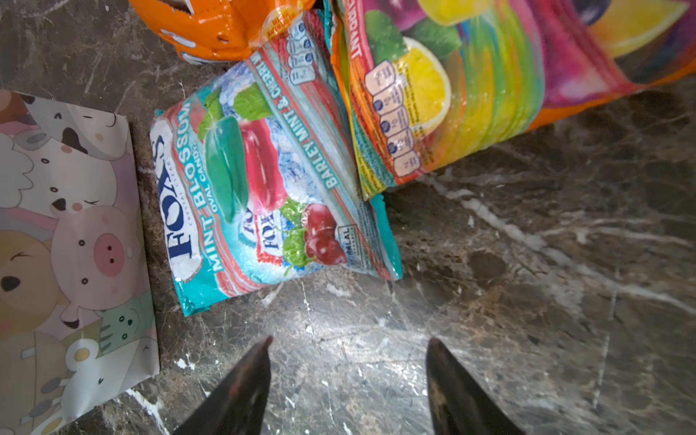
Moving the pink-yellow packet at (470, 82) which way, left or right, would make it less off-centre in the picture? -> left
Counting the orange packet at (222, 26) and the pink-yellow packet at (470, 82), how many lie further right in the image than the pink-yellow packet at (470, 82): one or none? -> none
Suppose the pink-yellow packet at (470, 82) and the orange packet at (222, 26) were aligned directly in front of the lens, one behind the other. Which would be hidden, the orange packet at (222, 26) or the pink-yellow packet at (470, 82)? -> the orange packet
